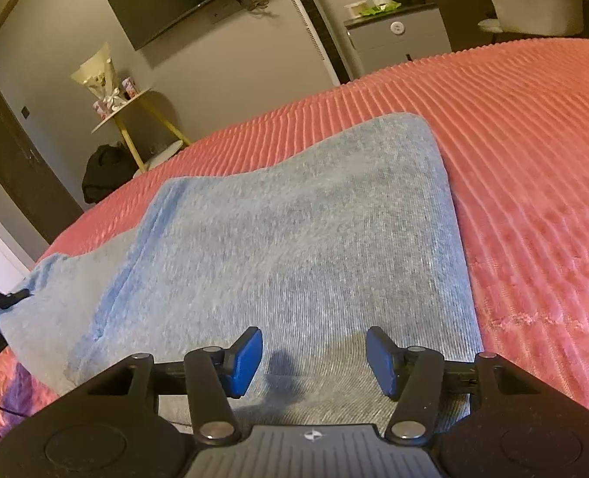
[request] closer to camera: the dark bag at pixel [105, 173] or the coral ribbed bedspread at pixel [561, 191]?
A: the dark bag
B: the coral ribbed bedspread
[reply] B: the coral ribbed bedspread
[request] Does the camera see the yellow-legged side table at pixel [127, 138] from a shorter distance than the surface at [171, 122]?
A: Yes
B: No
[reply] A: Yes
[request] Depth to the black TV at pixel [188, 3], please.
A: 87 cm
B: 132 cm
[reply] B: 132 cm
[request] How far away does the small cabinet at pixel [396, 42] sit from the point where this was shot?
A: 110 cm
B: 233 cm
[reply] A: 110 cm
[request] Is the surface at [577, 237] more than 10 cm from where the picture was taken?
A: No
B: Yes
[reply] B: Yes
[request] What's the distance from my viewpoint to the surface at [470, 41]?
A: 105 cm
B: 439 cm
C: 215 cm
[reply] A: 105 cm
